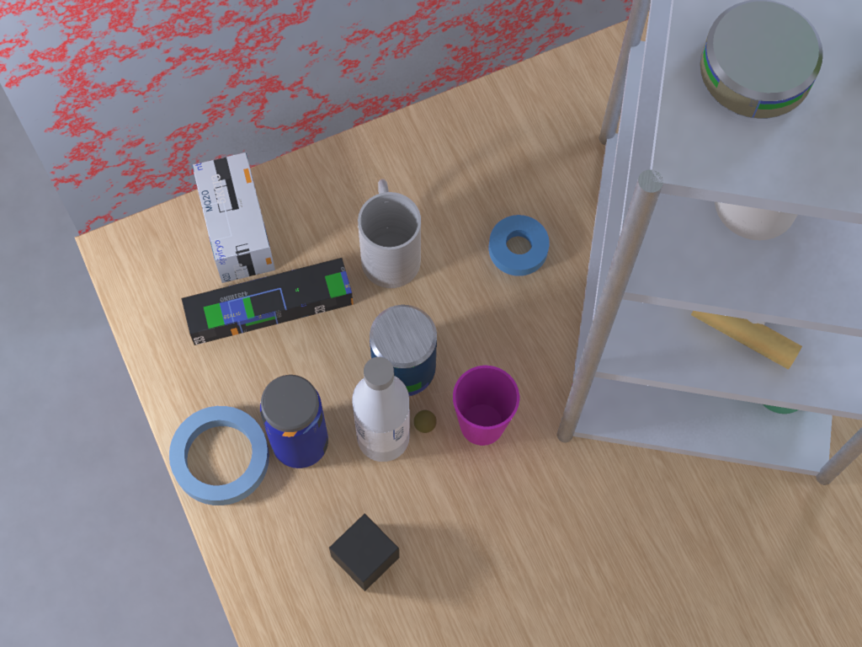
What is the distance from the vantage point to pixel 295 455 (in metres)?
1.605

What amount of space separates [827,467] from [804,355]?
0.669 ft

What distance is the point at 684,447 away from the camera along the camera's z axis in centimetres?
165.8

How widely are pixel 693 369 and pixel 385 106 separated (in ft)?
2.971

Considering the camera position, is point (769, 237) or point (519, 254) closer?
point (769, 237)

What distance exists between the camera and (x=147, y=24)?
5.829ft

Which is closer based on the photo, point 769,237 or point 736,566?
point 769,237

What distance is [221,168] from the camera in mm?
1716

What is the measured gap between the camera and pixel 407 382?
64.56 inches

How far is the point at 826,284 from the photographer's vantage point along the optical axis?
4.167 ft

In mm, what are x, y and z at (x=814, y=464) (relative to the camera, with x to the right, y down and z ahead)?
(432, 159, 1652)

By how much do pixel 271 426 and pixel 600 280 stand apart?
375 mm

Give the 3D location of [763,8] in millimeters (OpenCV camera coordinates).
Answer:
(244, -232, 1080)

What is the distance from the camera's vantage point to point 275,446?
159.8 centimetres

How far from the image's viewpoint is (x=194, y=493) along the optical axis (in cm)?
162.6

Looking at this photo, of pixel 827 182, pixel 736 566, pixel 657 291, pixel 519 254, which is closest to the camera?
pixel 827 182

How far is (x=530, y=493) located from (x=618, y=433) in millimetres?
120

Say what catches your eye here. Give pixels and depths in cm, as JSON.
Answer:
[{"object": "cube", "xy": [364, 552], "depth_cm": 157.5}]
